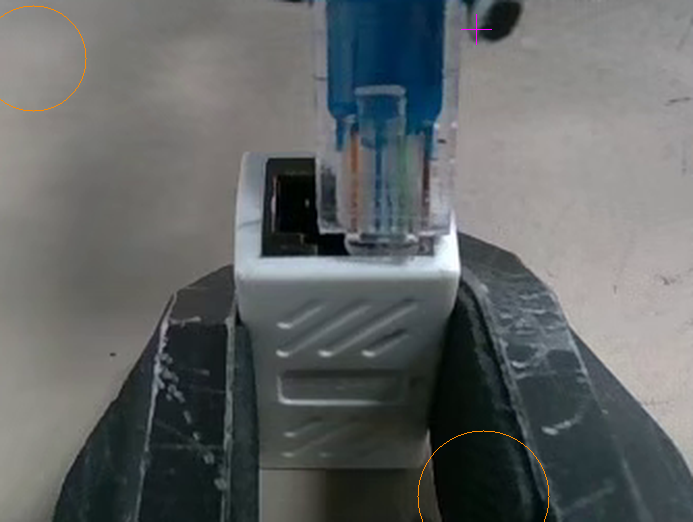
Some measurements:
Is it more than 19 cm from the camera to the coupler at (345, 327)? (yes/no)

No.

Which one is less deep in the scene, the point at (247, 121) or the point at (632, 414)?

The point at (632, 414).

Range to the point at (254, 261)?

7.8 cm.

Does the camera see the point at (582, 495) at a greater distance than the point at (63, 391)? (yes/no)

No.

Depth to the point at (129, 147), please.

12.7 cm.

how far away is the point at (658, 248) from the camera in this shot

11.8 cm.

